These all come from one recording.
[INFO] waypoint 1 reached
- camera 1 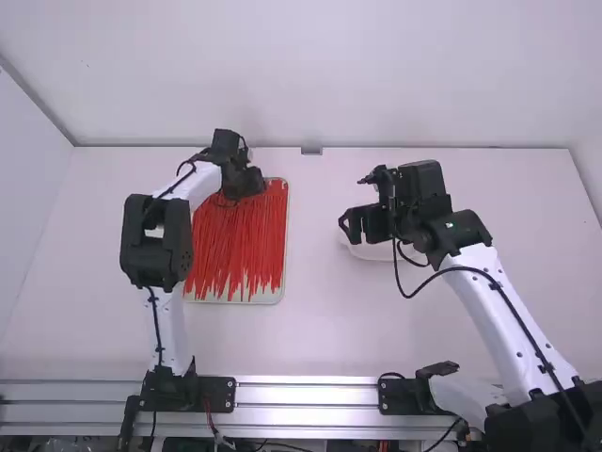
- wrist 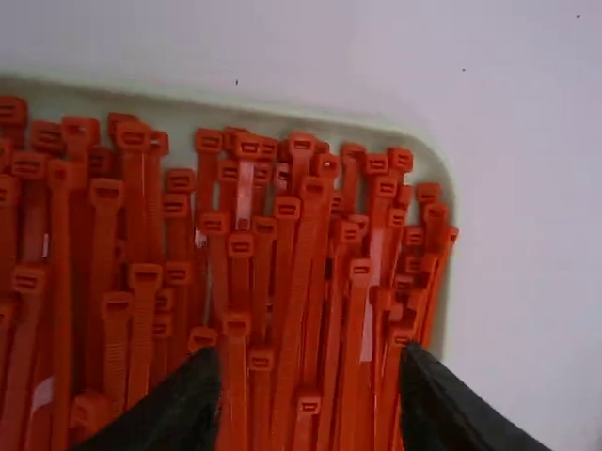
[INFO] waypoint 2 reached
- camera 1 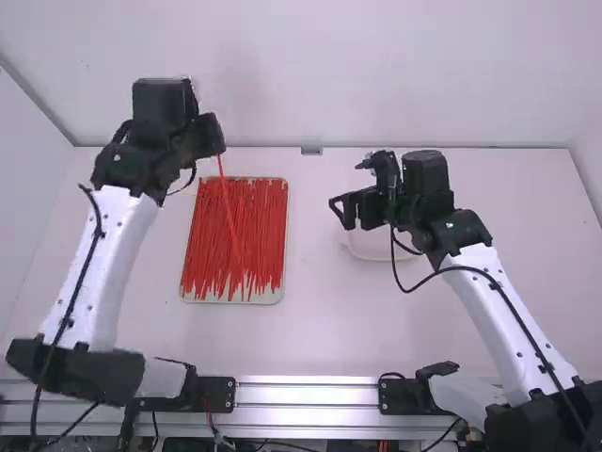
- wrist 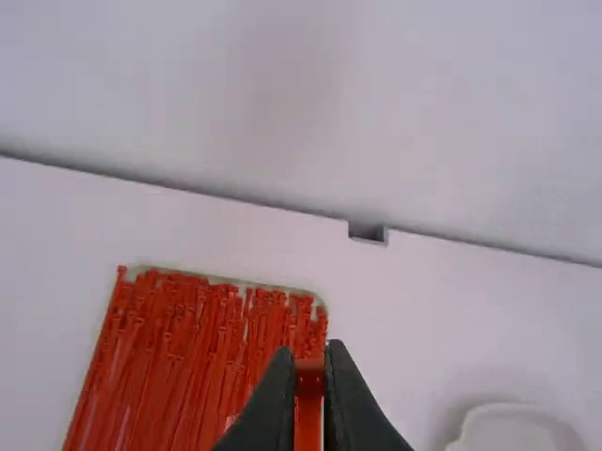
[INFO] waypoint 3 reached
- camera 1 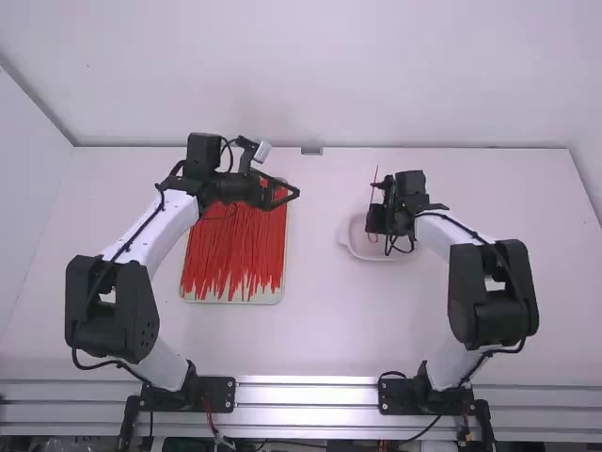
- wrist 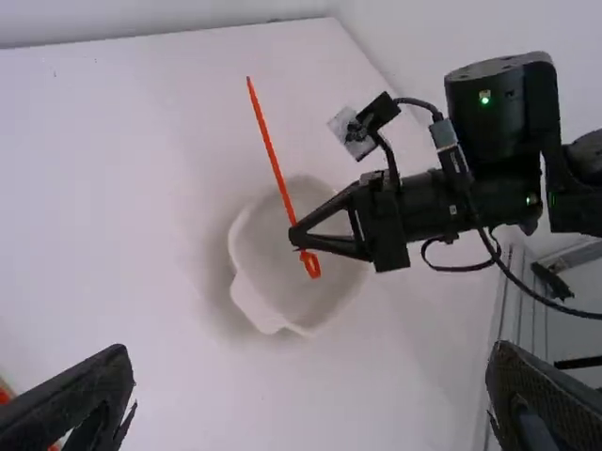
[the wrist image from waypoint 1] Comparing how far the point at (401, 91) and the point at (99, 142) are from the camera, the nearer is the point at (99, 142).
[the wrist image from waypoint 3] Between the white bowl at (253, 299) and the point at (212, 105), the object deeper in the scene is the point at (212, 105).
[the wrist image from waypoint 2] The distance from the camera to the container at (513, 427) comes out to 49.1cm.
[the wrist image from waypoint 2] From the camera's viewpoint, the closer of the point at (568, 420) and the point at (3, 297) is the point at (3, 297).
